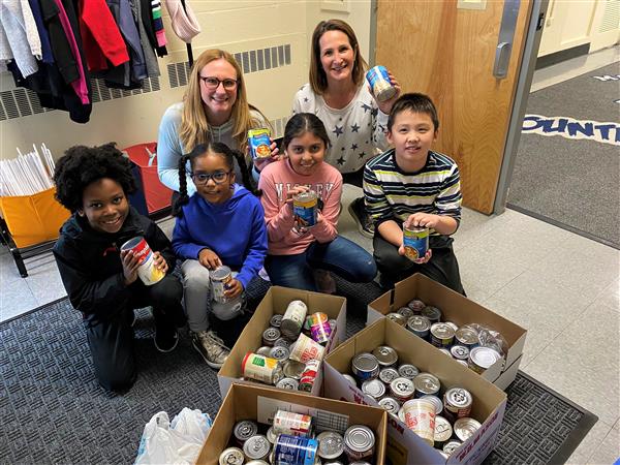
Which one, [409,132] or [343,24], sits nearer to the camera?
[409,132]

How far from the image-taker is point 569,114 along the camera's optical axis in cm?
372

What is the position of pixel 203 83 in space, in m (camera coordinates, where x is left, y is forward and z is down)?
(0.41, 1.79, -0.58)

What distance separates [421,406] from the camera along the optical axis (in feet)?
3.93

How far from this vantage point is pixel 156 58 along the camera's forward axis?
7.59 feet

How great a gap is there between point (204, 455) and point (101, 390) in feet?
2.17

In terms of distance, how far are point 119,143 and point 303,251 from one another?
1450 mm

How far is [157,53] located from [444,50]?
1.45 metres

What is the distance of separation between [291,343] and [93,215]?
72 centimetres

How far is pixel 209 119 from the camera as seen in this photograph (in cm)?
192

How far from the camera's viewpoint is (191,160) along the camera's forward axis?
1531 mm

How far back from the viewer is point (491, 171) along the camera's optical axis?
2.39 metres

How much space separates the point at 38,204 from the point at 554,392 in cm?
218

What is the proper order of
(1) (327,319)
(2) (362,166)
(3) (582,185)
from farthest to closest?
(3) (582,185), (2) (362,166), (1) (327,319)

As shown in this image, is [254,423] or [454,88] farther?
[454,88]

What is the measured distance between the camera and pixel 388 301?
1558mm

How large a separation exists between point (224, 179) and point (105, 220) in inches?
15.3

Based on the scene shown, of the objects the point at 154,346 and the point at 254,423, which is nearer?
the point at 254,423

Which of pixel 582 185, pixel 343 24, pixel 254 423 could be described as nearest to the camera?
pixel 254 423

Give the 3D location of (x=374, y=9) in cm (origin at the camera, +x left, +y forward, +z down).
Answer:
(-36, 260, -124)

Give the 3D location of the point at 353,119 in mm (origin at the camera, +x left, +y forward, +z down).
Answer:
(-197, 2088, -507)

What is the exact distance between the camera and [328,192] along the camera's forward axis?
1735 millimetres

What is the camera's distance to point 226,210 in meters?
1.62
